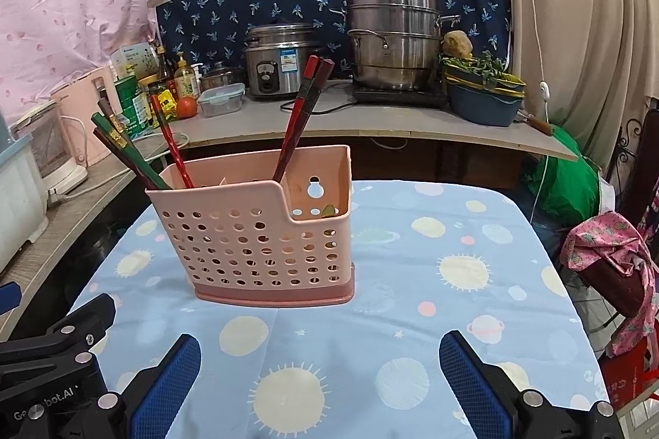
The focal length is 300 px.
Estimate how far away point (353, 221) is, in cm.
40.9
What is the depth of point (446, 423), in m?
0.200
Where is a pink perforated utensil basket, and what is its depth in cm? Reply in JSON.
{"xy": [253, 240], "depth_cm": 25.7}
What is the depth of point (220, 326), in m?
0.297
